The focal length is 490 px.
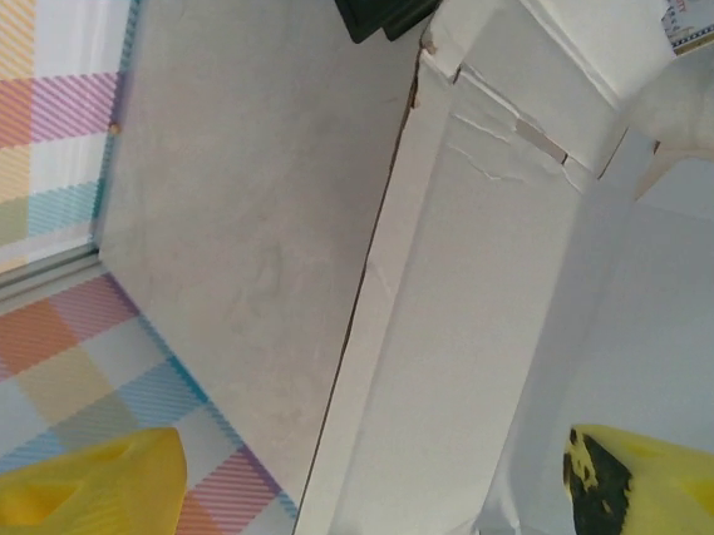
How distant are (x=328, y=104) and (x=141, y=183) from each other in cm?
31.0

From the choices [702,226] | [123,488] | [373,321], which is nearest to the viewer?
[123,488]

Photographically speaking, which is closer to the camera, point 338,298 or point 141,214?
point 338,298

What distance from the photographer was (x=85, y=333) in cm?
71.9

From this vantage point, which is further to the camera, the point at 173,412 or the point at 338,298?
the point at 173,412

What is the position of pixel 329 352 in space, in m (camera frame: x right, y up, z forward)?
(-0.027, -0.085, 0.490)

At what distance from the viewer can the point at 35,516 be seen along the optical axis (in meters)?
0.074

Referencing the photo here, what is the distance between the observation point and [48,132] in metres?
0.542

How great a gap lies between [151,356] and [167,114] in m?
0.398

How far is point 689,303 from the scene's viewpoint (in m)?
0.272

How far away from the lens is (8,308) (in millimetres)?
685

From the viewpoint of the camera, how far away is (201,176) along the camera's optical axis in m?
0.507

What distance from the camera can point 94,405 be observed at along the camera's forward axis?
0.671m

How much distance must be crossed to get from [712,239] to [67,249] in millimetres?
784

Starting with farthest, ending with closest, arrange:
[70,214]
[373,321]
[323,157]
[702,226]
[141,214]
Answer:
1. [70,214]
2. [141,214]
3. [323,157]
4. [702,226]
5. [373,321]

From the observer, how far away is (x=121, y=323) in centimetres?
75.3

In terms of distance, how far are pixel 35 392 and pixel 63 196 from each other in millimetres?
260

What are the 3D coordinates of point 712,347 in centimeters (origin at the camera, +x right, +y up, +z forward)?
(19.9, -4.5, 27.1)

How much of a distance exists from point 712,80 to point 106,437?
2.396 ft

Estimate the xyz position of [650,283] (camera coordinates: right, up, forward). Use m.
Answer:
(0.169, -0.009, 0.279)

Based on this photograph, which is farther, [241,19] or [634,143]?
[241,19]

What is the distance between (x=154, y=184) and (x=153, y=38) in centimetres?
16.2

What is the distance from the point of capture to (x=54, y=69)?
0.486 m
